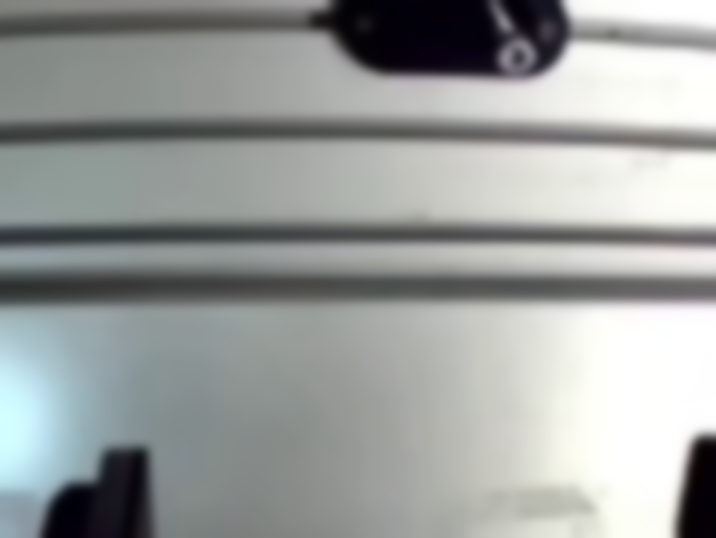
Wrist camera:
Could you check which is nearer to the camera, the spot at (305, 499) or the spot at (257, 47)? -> The spot at (257, 47).
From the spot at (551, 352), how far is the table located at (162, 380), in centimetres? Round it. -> Around 19 cm.
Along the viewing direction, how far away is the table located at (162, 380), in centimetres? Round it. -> Around 53 cm.
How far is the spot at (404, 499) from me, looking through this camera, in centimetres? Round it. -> Around 57 cm.
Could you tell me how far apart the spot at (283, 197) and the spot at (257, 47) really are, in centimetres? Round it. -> Around 7 cm.
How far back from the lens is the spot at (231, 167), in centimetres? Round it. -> Around 50 cm.
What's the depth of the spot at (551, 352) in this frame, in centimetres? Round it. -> Around 55 cm.
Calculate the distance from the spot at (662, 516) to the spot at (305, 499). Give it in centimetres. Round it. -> Around 20 cm.
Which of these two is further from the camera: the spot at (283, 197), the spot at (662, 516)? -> The spot at (662, 516).
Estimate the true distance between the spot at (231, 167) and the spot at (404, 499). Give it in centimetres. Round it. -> Around 20 cm.
